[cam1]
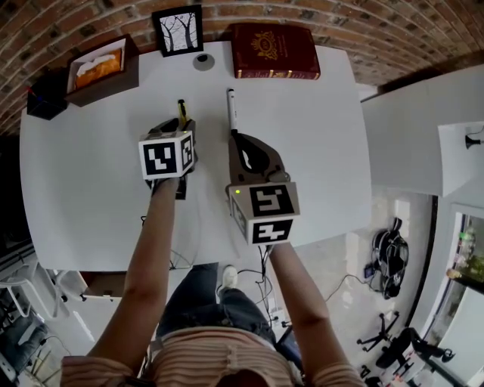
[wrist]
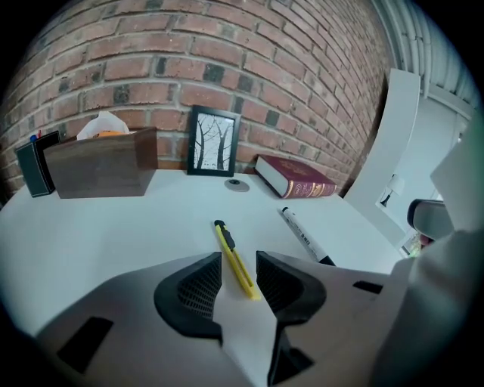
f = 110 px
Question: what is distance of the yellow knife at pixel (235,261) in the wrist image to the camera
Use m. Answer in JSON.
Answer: {"answer_m": 0.11}

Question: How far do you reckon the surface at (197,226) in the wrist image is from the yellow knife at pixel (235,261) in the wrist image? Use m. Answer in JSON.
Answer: {"answer_m": 0.07}

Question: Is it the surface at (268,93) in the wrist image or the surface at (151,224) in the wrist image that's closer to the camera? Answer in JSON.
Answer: {"answer": "surface at (151,224) in the wrist image"}

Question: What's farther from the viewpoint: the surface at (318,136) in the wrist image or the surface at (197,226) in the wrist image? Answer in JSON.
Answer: {"answer": "surface at (318,136) in the wrist image"}

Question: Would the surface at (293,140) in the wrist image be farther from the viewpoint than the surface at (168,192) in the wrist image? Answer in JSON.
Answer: {"answer": true}

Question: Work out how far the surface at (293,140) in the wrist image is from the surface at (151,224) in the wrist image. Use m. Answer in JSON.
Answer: {"answer_m": 0.44}

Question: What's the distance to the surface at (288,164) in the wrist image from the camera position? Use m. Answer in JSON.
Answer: {"answer_m": 0.31}

